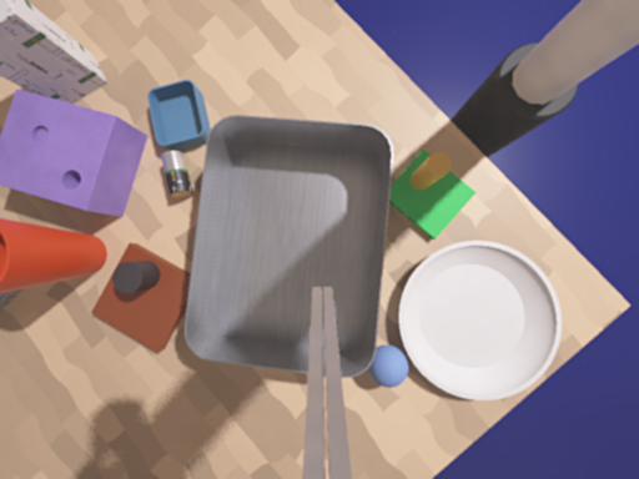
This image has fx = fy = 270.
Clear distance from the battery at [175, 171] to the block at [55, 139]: 0.038 m
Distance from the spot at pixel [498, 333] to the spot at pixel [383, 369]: 0.145 m
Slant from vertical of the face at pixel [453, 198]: 90°
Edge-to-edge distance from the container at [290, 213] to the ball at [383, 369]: 0.010 m
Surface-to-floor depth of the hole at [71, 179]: 0.019 m
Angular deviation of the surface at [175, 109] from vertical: 90°
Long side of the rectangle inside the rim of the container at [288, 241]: 0.242 m
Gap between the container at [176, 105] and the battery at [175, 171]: 0.008 m
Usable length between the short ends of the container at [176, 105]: 0.069 m
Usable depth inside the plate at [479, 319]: 0.017 m
